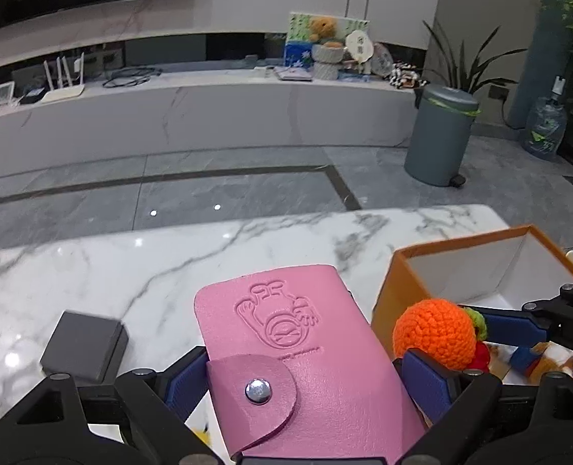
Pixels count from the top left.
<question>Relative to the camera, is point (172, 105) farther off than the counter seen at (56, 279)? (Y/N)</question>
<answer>Y.</answer>
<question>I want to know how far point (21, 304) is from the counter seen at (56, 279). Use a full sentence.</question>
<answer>A straight line from point (21, 304) to the counter seen at (56, 279) would be 2.3 in long.</answer>
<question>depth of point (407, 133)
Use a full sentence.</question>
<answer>The distance between the lens and point (407, 133) is 68.5 in.</answer>
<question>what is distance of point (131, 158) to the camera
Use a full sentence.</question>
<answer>The distance between the lens and point (131, 158) is 59.3 in.</answer>
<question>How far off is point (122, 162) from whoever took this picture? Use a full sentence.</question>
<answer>Point (122, 162) has a depth from the camera of 58.2 in.</answer>
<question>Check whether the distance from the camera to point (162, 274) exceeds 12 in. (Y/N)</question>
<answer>Y.</answer>
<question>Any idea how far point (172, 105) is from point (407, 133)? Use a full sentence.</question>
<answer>The distance separating point (172, 105) and point (407, 133) is roughly 42.9 in.</answer>
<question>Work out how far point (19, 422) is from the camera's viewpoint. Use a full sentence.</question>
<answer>The photo places point (19, 422) at a depth of 2.5 in.</answer>
